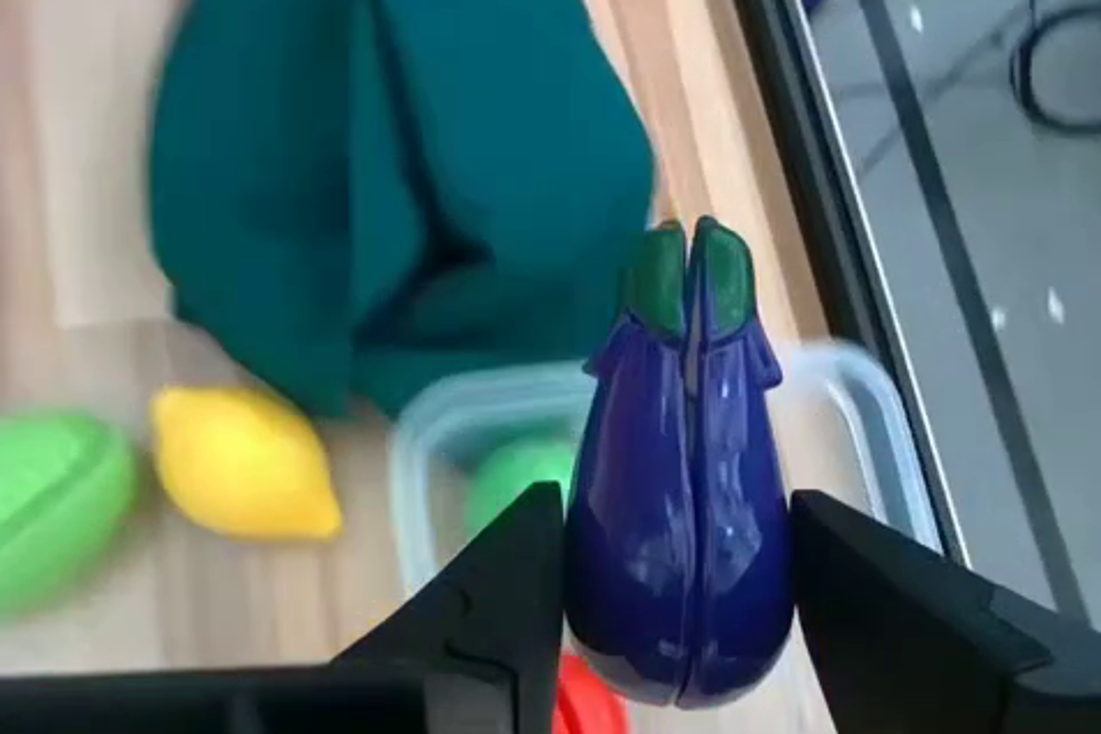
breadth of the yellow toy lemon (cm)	4.8
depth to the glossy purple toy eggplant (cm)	10.0
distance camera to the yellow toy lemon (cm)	21.3
